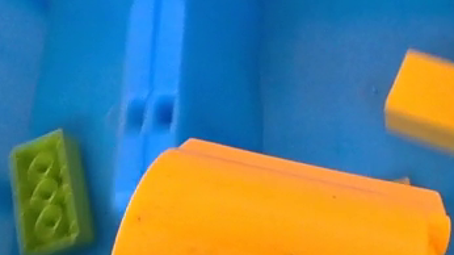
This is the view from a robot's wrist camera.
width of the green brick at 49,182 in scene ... 0.04 metres
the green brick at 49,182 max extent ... 0.07 metres
